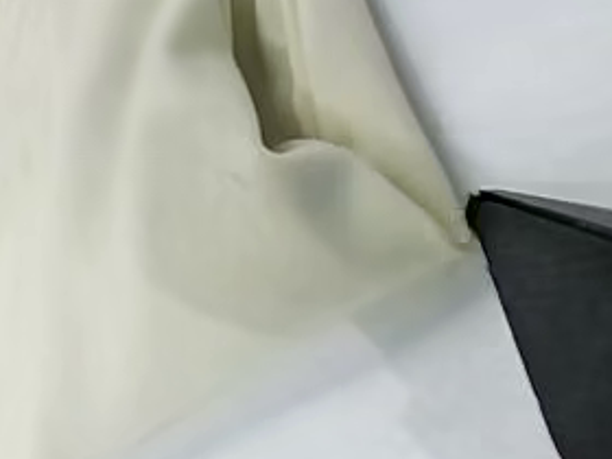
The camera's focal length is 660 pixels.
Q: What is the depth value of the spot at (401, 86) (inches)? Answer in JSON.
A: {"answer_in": 4.5}
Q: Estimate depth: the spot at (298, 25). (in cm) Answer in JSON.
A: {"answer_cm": 12.4}
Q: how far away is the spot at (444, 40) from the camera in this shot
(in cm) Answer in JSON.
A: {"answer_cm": 11.3}
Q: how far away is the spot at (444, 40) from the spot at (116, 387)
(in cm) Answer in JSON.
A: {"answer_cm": 9.7}
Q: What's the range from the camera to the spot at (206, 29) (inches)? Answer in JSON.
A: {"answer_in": 5.3}
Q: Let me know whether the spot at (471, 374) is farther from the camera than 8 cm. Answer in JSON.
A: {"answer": true}
